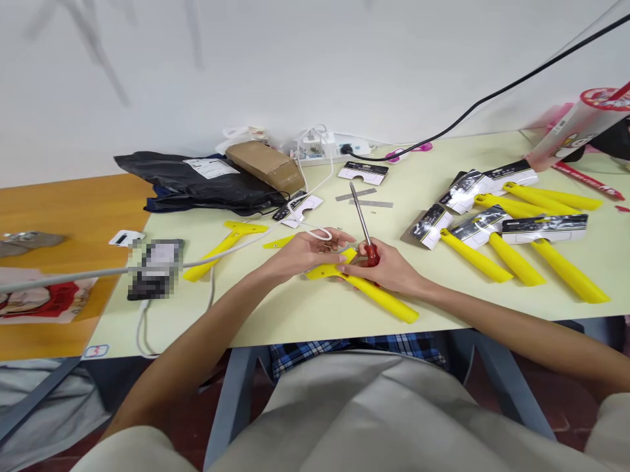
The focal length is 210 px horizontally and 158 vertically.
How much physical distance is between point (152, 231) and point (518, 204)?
827 millimetres

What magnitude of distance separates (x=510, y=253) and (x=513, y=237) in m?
0.046

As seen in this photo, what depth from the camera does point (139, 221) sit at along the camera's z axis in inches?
28.84

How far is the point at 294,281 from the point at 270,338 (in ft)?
0.421

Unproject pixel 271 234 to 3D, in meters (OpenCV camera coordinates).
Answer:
(-0.094, -0.005, 0.474)

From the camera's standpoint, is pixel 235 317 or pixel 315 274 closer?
pixel 235 317

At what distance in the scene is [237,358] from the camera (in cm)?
47.3

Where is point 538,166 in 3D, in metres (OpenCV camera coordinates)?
(0.519, -0.213, 0.413)

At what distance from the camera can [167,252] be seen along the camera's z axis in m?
0.521

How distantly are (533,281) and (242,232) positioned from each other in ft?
1.853

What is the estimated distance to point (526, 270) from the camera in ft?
1.003

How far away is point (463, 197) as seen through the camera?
0.390 metres

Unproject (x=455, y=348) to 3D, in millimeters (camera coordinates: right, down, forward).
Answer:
(364, 388, 497)

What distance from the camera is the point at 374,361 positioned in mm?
416

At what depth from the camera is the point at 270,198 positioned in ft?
1.594

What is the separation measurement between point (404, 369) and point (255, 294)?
34.4 cm

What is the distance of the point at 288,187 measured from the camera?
1.641 feet

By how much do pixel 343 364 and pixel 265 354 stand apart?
0.209 metres

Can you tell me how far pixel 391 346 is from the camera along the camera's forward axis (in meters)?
0.446

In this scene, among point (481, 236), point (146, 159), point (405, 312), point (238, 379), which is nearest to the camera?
point (405, 312)

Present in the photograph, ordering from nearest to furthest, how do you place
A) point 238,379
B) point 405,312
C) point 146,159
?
point 405,312 → point 238,379 → point 146,159

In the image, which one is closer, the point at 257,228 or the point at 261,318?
the point at 261,318
